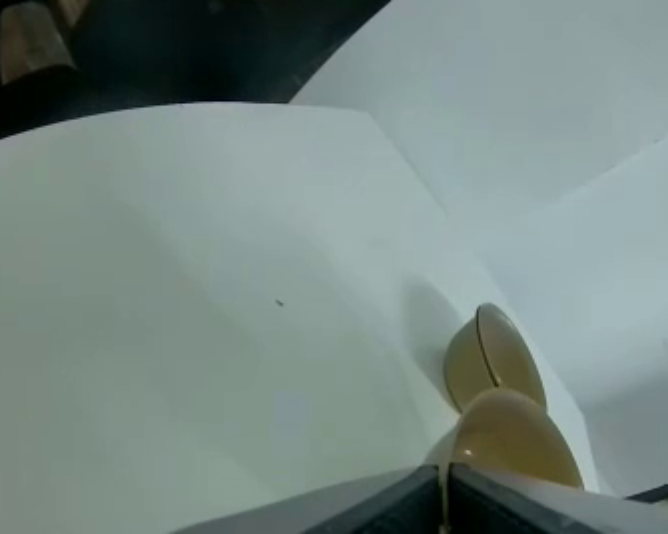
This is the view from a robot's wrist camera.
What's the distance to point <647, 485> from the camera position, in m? 0.576 metres.
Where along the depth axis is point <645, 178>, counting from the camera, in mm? 307 millimetres.
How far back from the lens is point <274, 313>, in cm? 15.8 centimetres.
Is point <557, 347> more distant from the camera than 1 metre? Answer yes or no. No.
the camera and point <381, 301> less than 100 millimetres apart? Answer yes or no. No.
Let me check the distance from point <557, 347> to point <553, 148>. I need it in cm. 54.2 centimetres.
